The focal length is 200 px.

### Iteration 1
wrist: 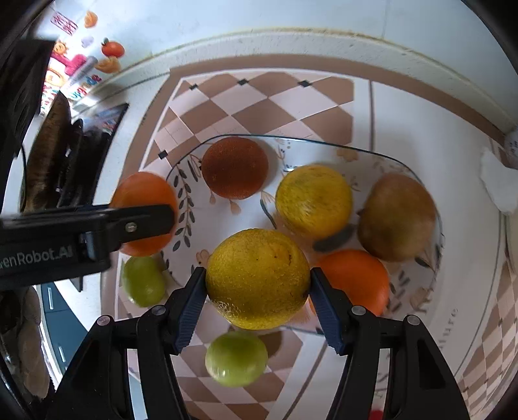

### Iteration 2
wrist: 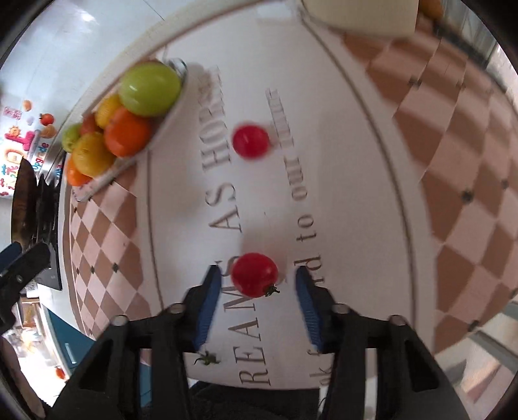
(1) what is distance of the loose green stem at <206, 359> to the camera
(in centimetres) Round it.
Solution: 16 cm
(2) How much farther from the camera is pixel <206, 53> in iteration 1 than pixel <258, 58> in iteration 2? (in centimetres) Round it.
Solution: 6 cm
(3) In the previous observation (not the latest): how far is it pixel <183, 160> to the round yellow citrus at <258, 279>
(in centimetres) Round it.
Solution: 16 cm
